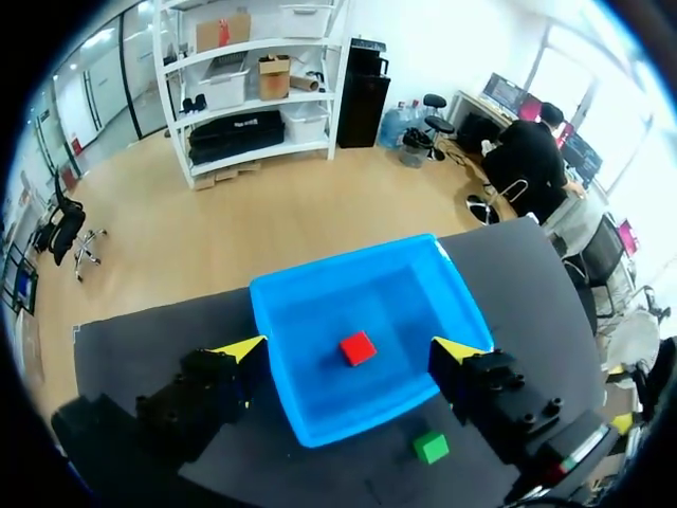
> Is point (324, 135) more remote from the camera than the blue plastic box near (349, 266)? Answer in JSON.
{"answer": true}
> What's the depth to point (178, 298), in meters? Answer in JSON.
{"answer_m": 0.891}
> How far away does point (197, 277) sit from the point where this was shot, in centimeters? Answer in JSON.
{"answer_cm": 97.4}
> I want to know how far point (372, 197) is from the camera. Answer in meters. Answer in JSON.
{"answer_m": 1.450}
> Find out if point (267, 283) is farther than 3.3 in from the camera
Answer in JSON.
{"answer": true}
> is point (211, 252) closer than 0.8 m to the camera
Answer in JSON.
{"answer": false}
